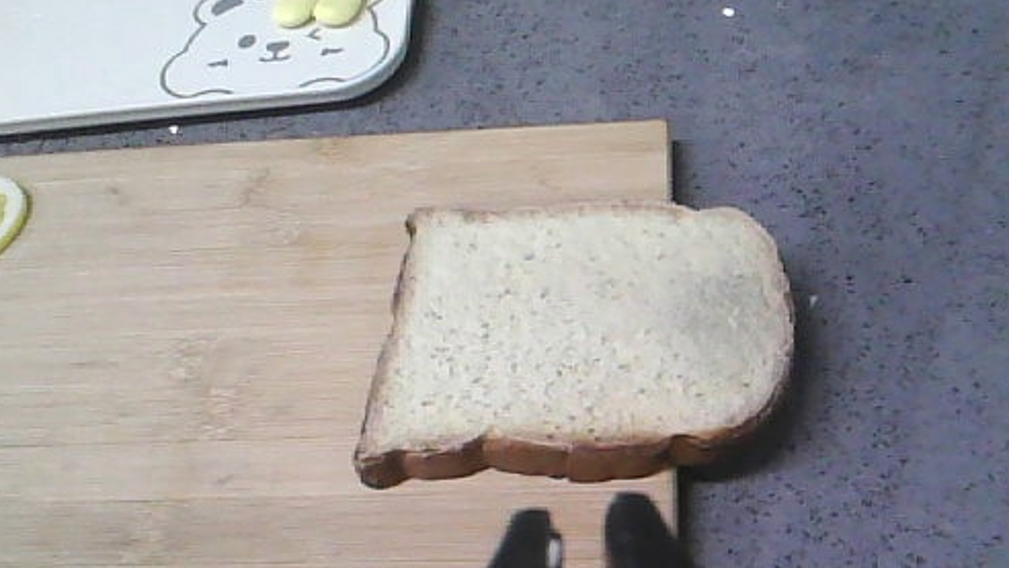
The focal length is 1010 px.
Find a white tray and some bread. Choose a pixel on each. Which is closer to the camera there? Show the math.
White tray: at (115, 3), depth: about 55.2 cm
Bread: at (585, 341), depth: about 33.5 cm
Depths: 33.5 < 55.2
Answer: bread
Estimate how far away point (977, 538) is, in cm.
31.0
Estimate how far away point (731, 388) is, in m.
0.317
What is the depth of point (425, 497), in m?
0.325
